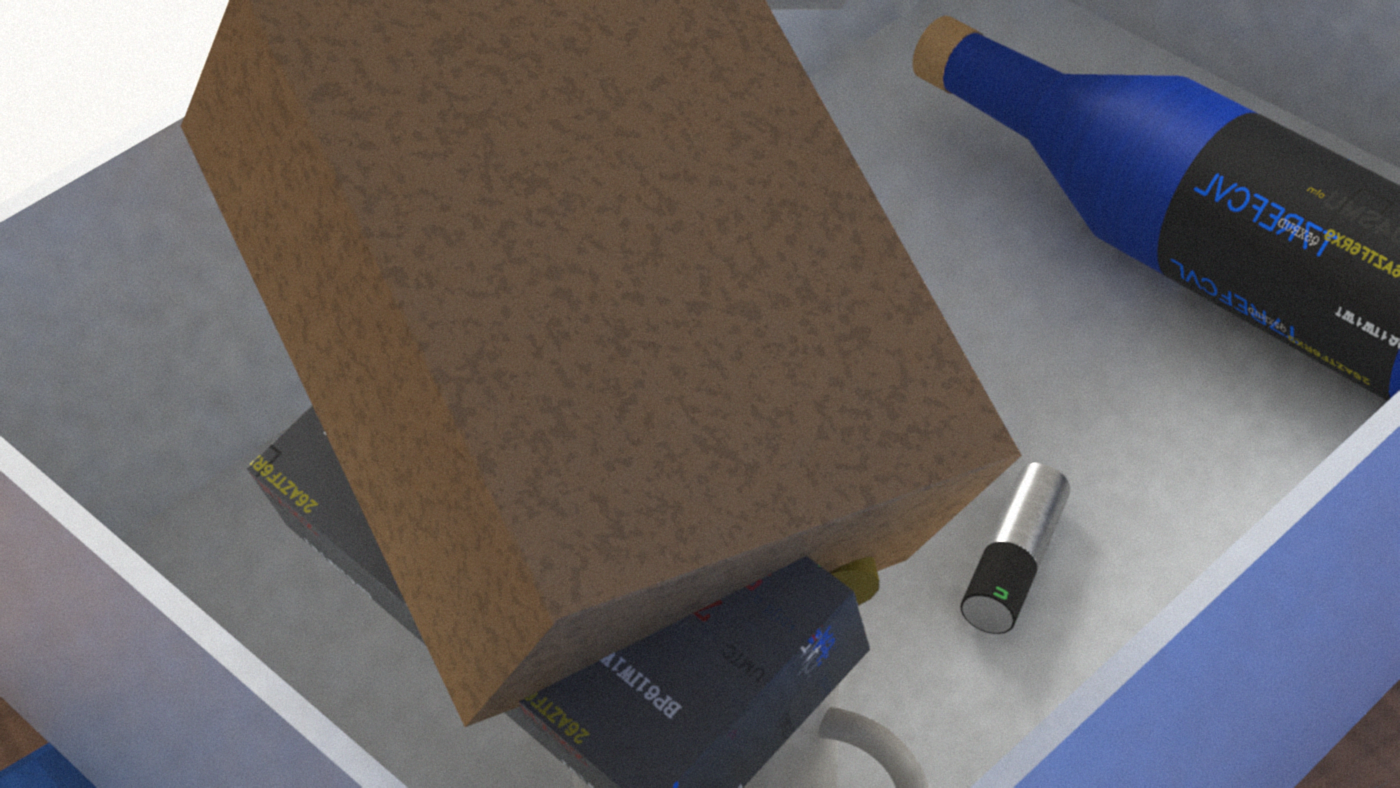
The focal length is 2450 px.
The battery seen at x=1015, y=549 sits 35.3 inches from the camera.
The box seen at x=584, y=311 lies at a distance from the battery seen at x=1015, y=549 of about 10.6 inches.
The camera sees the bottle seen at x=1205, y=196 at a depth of 38.1 inches.
